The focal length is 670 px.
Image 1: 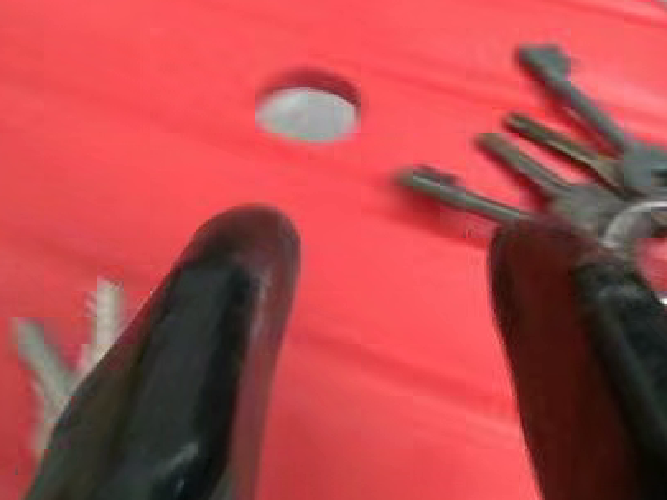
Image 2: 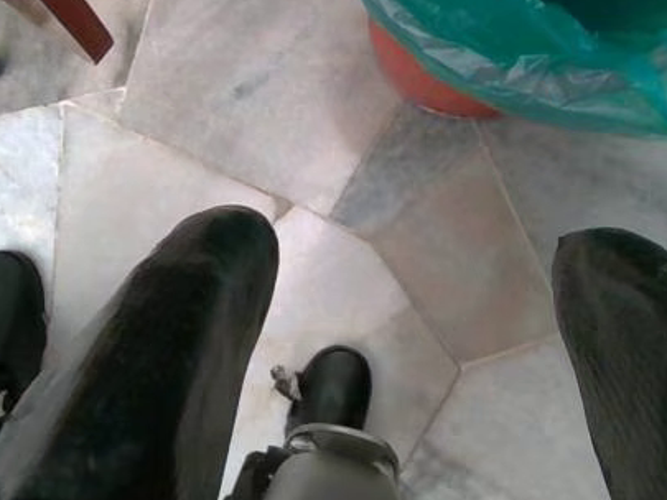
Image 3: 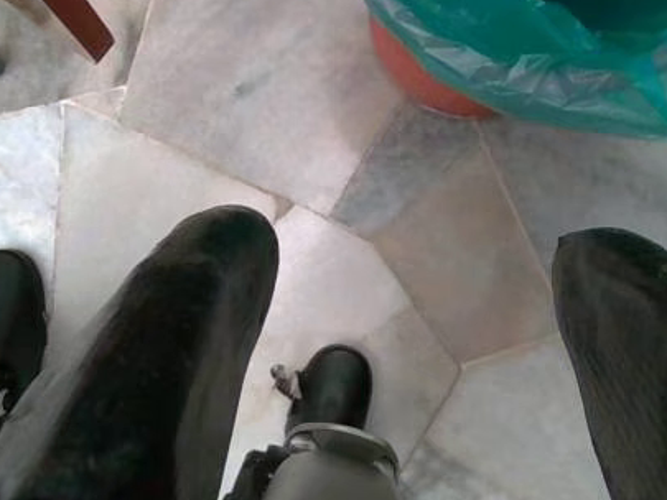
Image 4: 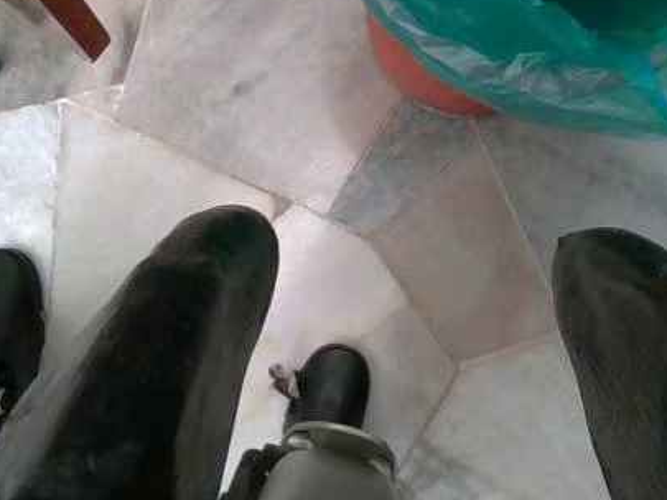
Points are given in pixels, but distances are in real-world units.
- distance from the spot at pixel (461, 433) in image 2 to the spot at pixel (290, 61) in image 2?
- 404 mm
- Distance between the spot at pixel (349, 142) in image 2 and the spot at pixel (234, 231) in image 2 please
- 574 mm
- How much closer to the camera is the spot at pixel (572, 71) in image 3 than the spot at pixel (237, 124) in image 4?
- 277 mm
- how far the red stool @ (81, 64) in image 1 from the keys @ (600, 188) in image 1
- 158 mm
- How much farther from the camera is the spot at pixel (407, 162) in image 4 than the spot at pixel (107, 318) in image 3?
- 586 mm
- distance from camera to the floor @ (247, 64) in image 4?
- 654 mm
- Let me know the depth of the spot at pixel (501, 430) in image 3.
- 650 mm
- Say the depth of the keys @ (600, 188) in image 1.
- 173 mm
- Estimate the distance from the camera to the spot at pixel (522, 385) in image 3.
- 650 mm
